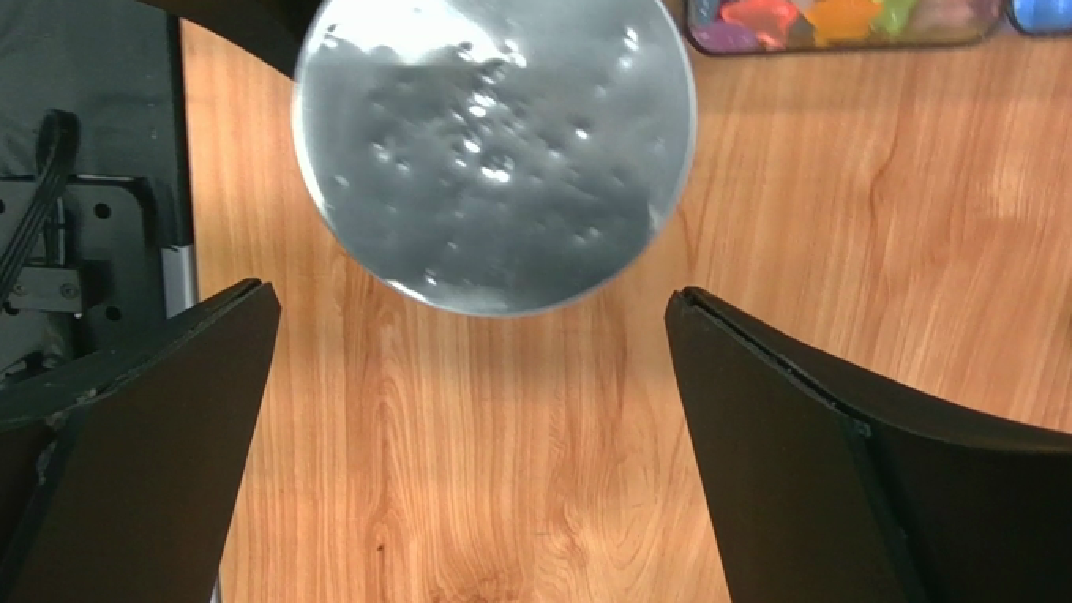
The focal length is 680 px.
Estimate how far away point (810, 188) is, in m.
0.243
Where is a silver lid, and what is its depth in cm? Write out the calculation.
Location: (496, 93)
Edge pixels: (324, 215), (666, 11)
Size in the image = √((666 − 324)² + (215 − 11)²) = 398 px
True size ≈ 8.3 cm
Depth = focal length × true size / size in the image = 680 × 8.3 / 398 = 14.2 cm
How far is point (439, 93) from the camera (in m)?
0.141
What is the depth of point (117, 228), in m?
0.249
